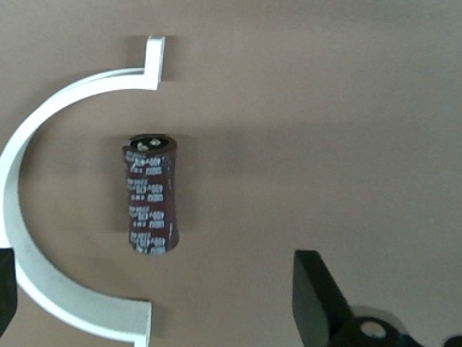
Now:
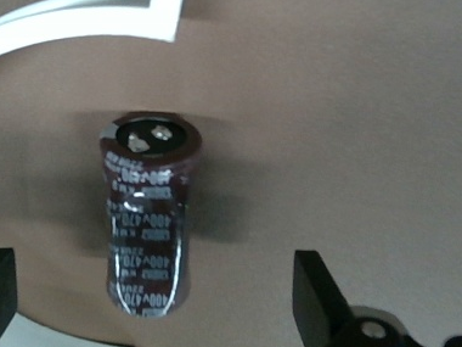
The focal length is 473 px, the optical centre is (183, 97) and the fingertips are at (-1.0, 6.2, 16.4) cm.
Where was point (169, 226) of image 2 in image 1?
[162, 191]
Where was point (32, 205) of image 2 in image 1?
[82, 194]
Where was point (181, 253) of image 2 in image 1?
[171, 210]
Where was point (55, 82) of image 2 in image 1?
[94, 120]
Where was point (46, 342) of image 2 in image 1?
[90, 298]
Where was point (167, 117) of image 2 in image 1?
[158, 135]
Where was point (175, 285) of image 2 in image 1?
[171, 231]
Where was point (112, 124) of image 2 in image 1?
[128, 140]
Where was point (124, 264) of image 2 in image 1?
[138, 219]
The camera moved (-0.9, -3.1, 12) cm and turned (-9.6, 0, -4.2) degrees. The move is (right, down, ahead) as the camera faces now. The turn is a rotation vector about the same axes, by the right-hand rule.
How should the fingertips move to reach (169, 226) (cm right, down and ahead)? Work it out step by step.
Same point in image 1: (162, 191)
Lens distortion: small
Corrected for the turn = (162, 191) rotated by (9.6, 0, 4.2) degrees = (159, 109)
Shift in y = 109 - 226 = -117 px
Pixels from centre = 109 - 97 = 12 px
Depth = (focal length · move down - pixels from centre · move ahead) / shift = (473 · (-3.1) - 12 · 12) / (-117) = (-1466.3 - 144) / (-117) = -1610.3 / (-117) = 13.8 cm
Right of the camera = (x - centre x) · depth / focal length = (169 - 183) · 13.8 / 473 = -0.4 cm
Down from the camera = (y - centre y) · depth / focal length = (226 - 97) · 13.8 / 473 = 3.8 cm
Offset = (right, down, depth) - fingertips = (-0.4, 3.8, 13.8) - (-1.0, 6.2, 16.4) = (0.6, -2.4, -2.6) cm
Between the fingers? no
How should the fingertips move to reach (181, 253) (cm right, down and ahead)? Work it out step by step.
Same point in image 1: (171, 210)
Lens distortion: small
Corrected for the turn = (171, 210) rotated by (9.6, 0, 4.2) degrees = (166, 128)
Shift in y = 128 - 253 = -125 px
Pixels from centre = 128 - 97 = 31 px
Depth = (focal length · move down - pixels from centre · move ahead) / shift = (473 · (-3.1) - 31 · 12) / (-125) = (-1466.3 - 372) / (-125) = -1838.3 / (-125) = 14.7 cm
Right of the camera = (x - centre x) · depth / focal length = (181 - 183) · 14.7 / 473 = -0.1 cm
Down from the camera = (y - centre y) · depth / focal length = (253 - 97) · 14.7 / 473 = 4.8 cm
Offset = (right, down, depth) - fingertips = (-0.1, 4.8, 14.7) - (-1.0, 6.2, 16.4) = (0.9, -1.4, -1.7) cm
Between the fingers? maybe
